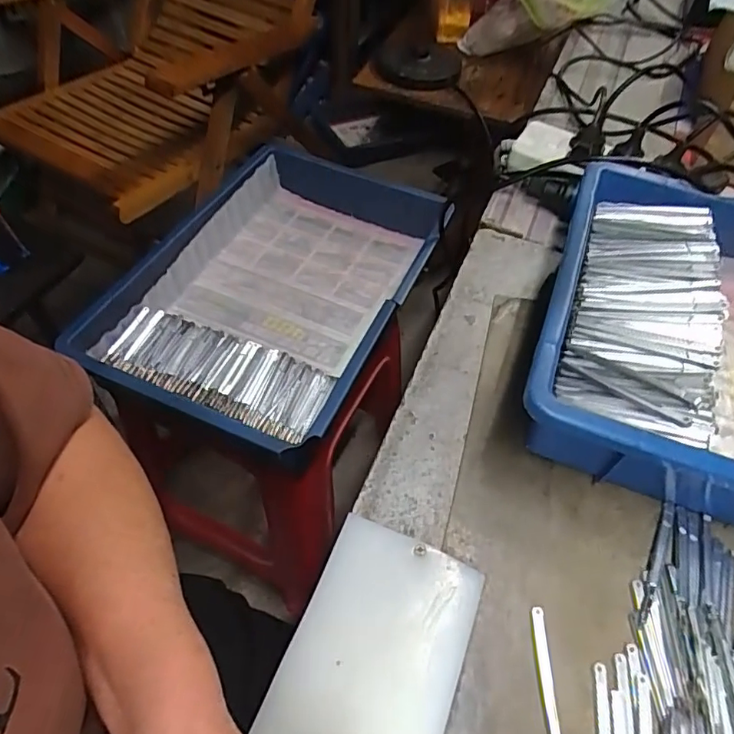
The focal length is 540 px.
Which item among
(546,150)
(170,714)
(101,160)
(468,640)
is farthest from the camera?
(101,160)

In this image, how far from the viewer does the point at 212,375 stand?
21.74 inches

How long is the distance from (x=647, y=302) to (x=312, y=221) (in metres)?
0.486

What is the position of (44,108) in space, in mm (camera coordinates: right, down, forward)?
(-627, -503, 1053)

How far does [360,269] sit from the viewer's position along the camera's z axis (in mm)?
705

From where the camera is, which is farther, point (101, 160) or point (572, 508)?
point (101, 160)

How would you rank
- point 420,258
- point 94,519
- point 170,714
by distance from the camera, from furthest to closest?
1. point 420,258
2. point 94,519
3. point 170,714

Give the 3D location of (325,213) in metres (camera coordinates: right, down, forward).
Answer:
(-0.058, -0.214, 0.752)

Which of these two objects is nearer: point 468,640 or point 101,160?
point 468,640

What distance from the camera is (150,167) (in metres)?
1.008

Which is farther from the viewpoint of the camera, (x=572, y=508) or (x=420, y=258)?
(x=420, y=258)

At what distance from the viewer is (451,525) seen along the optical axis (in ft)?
1.164

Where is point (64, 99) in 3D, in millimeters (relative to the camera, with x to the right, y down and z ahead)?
(-594, -524, 1060)

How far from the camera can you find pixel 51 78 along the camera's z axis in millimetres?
1073

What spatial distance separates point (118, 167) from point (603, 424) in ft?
3.178

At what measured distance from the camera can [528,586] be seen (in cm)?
33.6

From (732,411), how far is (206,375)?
463mm

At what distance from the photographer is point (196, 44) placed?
3.483 ft

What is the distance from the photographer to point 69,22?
104.9 cm

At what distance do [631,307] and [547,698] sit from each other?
0.252 metres

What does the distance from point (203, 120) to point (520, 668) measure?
1.131 metres

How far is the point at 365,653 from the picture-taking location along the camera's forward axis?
30.2 cm

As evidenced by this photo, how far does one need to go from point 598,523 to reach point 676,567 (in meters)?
0.050
